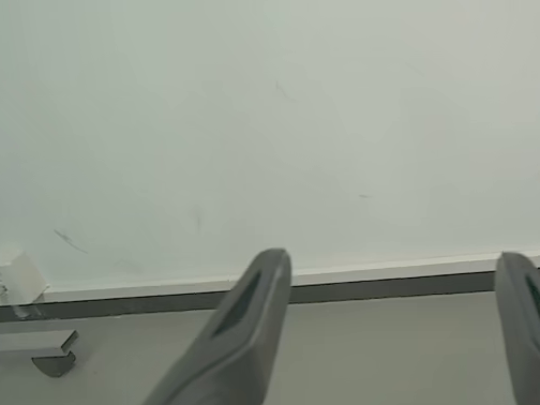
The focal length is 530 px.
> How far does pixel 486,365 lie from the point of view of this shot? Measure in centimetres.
About 65.8 centimetres.
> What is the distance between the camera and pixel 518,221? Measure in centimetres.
About 70.4 centimetres.
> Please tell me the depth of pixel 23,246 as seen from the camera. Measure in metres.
About 1.072 metres.
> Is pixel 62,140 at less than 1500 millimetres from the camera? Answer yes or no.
Yes.
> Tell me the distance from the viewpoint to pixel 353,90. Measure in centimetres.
About 69.5 centimetres.
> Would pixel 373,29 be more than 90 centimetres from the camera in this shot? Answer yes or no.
No.
